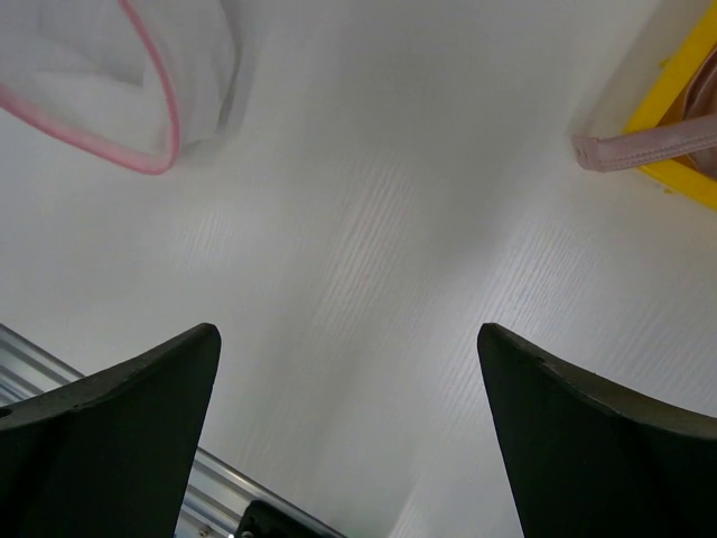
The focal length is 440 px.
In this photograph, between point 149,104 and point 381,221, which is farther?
point 149,104

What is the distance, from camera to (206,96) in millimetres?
346

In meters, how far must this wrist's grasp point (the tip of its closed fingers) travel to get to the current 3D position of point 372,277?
0.192

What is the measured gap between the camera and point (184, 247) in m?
0.379

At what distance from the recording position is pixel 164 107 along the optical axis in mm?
357

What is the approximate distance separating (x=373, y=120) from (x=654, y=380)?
26.8 cm

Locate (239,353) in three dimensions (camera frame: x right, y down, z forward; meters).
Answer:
(-0.105, 0.071, 0.386)

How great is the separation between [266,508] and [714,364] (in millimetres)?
378

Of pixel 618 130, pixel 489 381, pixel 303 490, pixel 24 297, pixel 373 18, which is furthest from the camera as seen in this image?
pixel 24 297

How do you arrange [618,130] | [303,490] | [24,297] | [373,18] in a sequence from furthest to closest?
[24,297]
[303,490]
[373,18]
[618,130]

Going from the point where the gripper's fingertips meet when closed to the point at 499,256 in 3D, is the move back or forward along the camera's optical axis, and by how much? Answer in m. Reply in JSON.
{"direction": "forward", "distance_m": 0.163}

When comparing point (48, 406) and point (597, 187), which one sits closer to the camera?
point (48, 406)

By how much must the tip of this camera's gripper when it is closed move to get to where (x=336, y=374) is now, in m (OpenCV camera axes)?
(-0.014, 0.064, 0.215)

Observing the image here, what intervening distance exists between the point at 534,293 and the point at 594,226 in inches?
2.31

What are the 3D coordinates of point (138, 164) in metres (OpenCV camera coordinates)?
(-0.190, -0.094, 0.375)

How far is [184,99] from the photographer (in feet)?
1.151

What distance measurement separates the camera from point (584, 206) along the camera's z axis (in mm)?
291

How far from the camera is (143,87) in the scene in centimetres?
35.9

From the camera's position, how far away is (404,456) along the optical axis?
0.362 m

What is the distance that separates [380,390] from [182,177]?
241 millimetres

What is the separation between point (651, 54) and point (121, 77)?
391 mm

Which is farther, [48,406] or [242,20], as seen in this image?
[242,20]

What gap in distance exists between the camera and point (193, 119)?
35.2 cm

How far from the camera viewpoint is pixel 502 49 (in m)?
0.286

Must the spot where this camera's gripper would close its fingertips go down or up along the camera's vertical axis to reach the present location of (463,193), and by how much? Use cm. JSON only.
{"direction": "up", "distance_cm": 7.6}

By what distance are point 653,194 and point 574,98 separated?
8.0 centimetres

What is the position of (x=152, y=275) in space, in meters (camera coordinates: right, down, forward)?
(-0.185, 0.002, 0.394)
